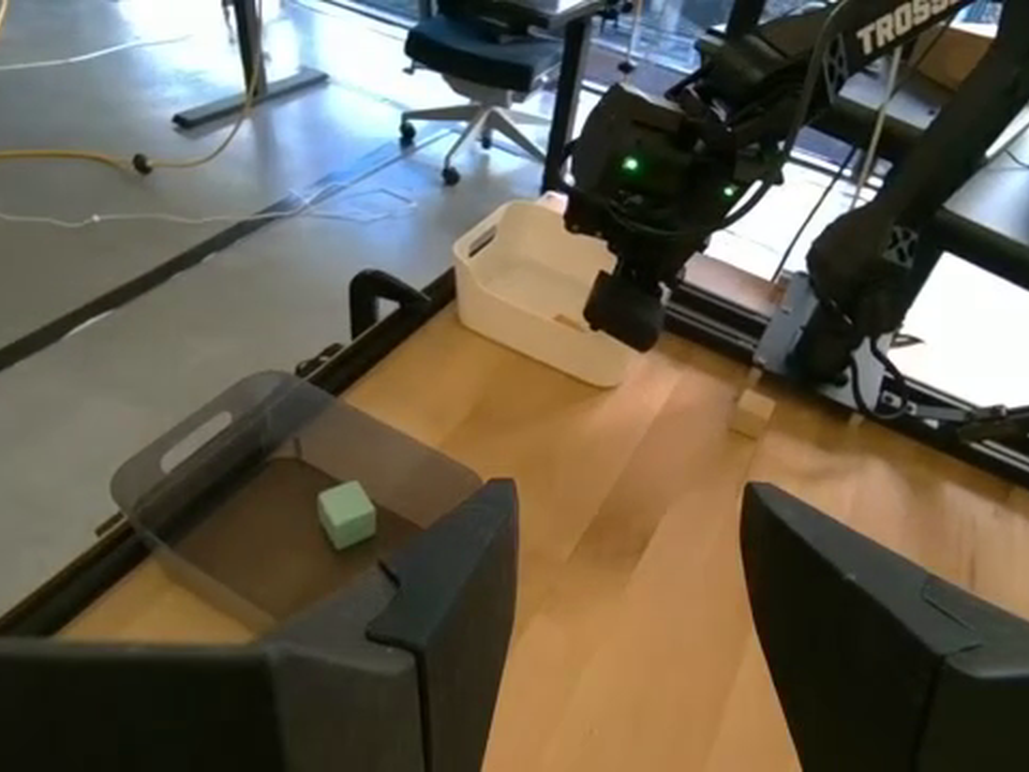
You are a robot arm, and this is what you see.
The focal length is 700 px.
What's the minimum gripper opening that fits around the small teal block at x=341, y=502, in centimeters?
around 3.6 cm

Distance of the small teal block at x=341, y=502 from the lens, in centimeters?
around 48.6 cm

